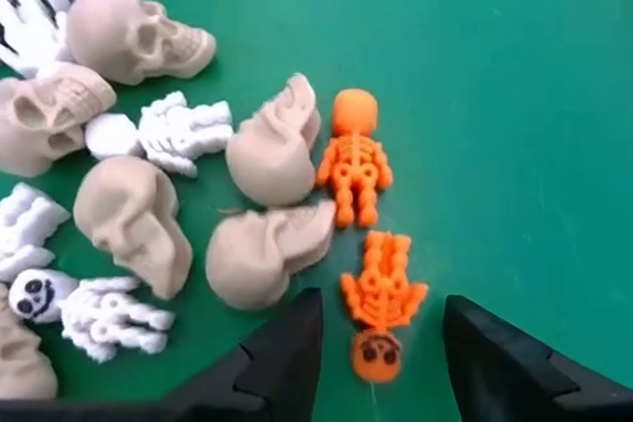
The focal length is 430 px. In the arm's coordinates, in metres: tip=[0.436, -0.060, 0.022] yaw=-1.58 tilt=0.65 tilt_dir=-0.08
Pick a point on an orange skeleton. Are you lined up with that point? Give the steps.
Orange skeleton: at (385, 272)
Spot straight below the gripper: (377, 312)
Offset right in the picture ≈ 0.000 m
Offset up in the picture ≈ 0.007 m
Picture right, in the arm's axes = (cos(yaw), sin(yaw)) = (cos(-1.58), sin(-1.58)) = (-0.009, -1.000)
Picture up, in the arm's axes = (-sin(yaw), cos(yaw)) = (1.000, -0.009)
Move = offset right × picture right + offset up × picture up = 0.000 × (-0.009, -1.000) + 0.007 × (1.000, -0.009) = (0.007, 0.000) m
Goal = tip + move = (0.436, -0.060) + (0.007, 0.000) = (0.443, -0.060) m
Distance to move = √(0.007² + 0.000²) = 0.007 m
Lined up (within 0.02 m)? 0.007 < 0.02, so yes
